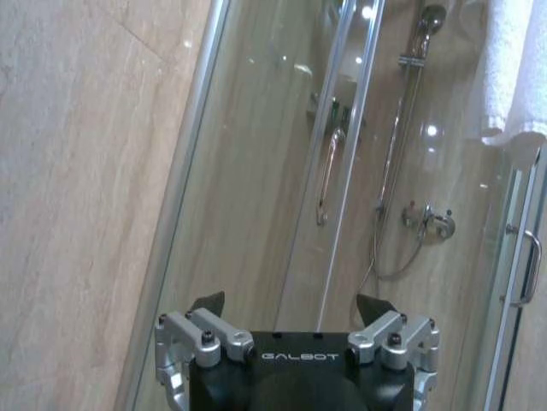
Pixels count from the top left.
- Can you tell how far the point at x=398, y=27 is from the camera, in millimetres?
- 1345 millimetres
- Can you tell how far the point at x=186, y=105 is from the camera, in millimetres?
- 731 millimetres
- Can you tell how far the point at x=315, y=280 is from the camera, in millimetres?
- 548 millimetres
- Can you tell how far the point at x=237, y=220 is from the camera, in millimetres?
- 632 millimetres
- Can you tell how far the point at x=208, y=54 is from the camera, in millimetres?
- 737 millimetres
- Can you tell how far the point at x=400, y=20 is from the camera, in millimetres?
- 1347 millimetres
